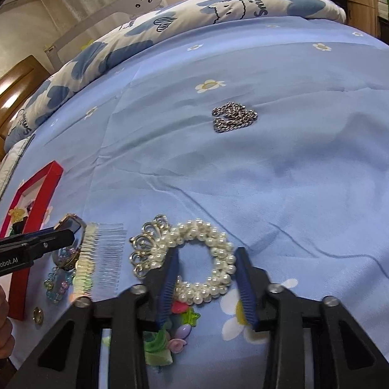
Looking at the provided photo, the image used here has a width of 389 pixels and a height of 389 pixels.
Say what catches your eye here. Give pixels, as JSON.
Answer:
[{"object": "silver chain", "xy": [233, 115]}]

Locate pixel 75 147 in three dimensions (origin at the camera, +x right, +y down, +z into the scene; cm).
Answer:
(-24.7, -9.9, 33.4)

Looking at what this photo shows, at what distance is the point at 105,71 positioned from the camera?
67.7cm

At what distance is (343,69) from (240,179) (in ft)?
0.994

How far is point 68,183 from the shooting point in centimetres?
26.7

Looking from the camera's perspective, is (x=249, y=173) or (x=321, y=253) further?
(x=249, y=173)

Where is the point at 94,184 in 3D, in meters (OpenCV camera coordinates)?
(-0.131, -0.014, 0.229)

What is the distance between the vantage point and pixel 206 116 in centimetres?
22.4

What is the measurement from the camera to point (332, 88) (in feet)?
0.600

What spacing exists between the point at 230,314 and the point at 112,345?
0.247 feet

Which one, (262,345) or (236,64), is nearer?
(262,345)

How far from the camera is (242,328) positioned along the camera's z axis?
88 millimetres

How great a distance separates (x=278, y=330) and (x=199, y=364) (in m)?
0.069

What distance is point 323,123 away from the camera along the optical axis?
148 millimetres

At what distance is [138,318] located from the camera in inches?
2.41

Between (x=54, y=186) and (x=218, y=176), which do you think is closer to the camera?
(x=218, y=176)

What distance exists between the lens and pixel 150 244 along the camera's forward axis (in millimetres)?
146

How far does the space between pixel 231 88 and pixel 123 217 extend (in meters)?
0.225
